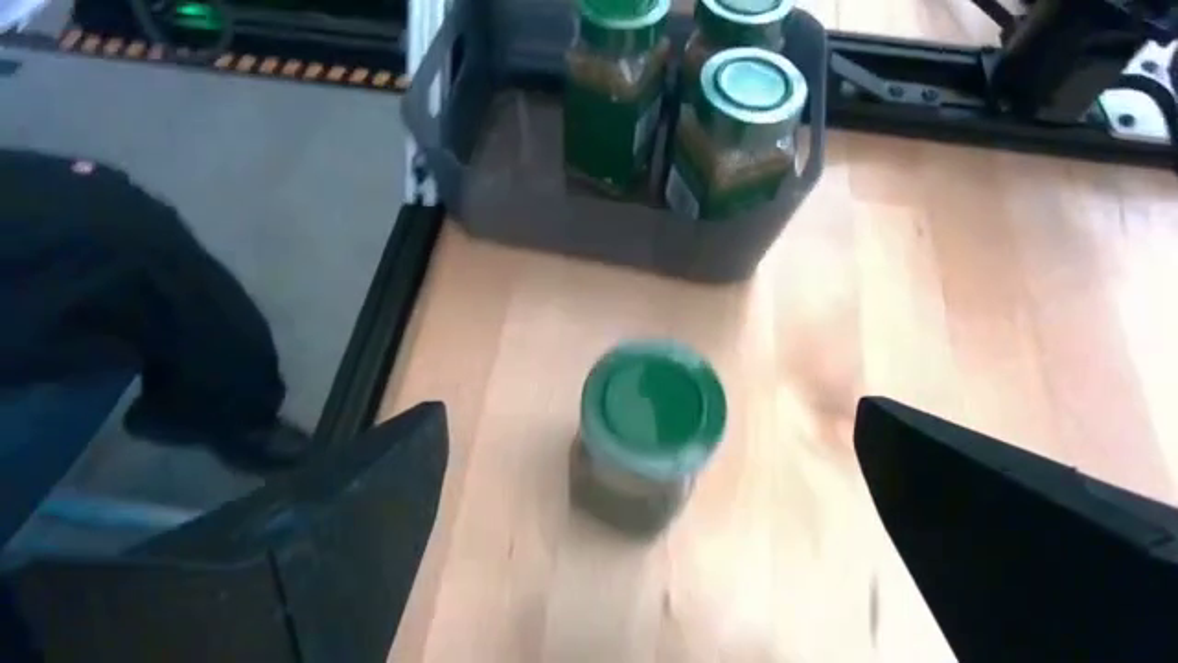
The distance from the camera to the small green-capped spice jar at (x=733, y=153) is 0.25 meters.
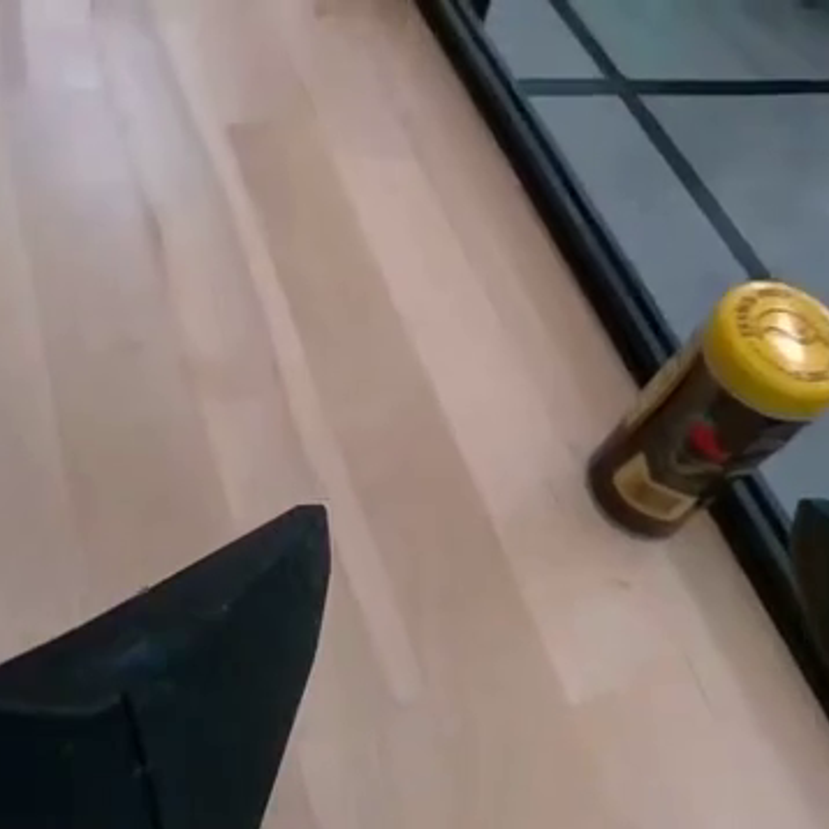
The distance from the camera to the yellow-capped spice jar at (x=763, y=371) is 0.23 meters.
